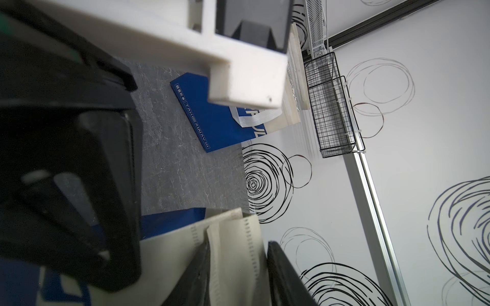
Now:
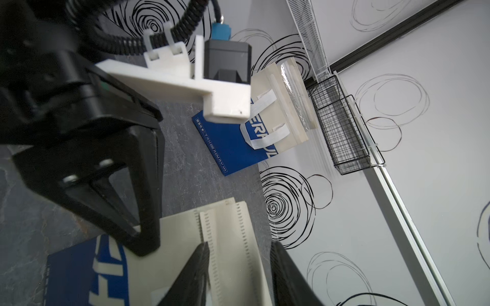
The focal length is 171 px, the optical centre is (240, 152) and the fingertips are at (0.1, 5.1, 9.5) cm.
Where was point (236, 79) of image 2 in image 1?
[268, 43]
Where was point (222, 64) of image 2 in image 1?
[248, 11]
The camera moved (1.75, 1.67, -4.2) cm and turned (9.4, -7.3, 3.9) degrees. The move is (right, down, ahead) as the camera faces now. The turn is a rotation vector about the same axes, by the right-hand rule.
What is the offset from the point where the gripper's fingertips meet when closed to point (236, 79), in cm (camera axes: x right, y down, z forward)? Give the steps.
In image 1: (268, 43)
Lens distortion: small
Corrected for the turn = (268, 43) rotated by (-9.4, 7.3, -3.9) degrees = (281, 75)
Parallax in x = 281 - 236 = 45 px
Pixels from centre = 281 - 240 = 41 px
Depth = (focal length × move right - pixels from centre × move ahead) / parallax = (171 × 1.75 - 41 × (-4.2)) / 45 = (299.25 - (-172.2)) / 45 = 471.45 / 45 = 10.5 cm
Right of the camera ≈ -0.2 cm
Down from the camera ≈ -4.2 cm
Offset = (right, down, depth) - fingertips = (-0.2, -4.2, 10.5) - (0.1, 5.1, 9.5) = (-0.3, -9.3, 1.0) cm
Between the fingers? no
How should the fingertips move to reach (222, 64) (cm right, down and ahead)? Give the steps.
In image 1: (248, 11)
Lens distortion: small
Corrected for the turn = (248, 11) rotated by (-9.4, 7.3, -3.9) degrees = (260, 51)
Parallax in x = 260 - 222 = 38 px
Pixels from centre = 260 - 240 = 20 px
Depth = (focal length × move right - pixels from centre × move ahead) / parallax = (171 × 1.75 - 20 × (-4.2)) / 38 = (299.25 - (-84)) / 38 = 383.25 / 38 = 10.1 cm
Right of the camera ≈ -1.0 cm
Down from the camera ≈ -4.9 cm
Offset = (right, down, depth) - fingertips = (-1.0, -4.9, 10.1) - (0.1, 5.1, 9.5) = (-1.1, -10.0, 0.6) cm
Between the fingers? no
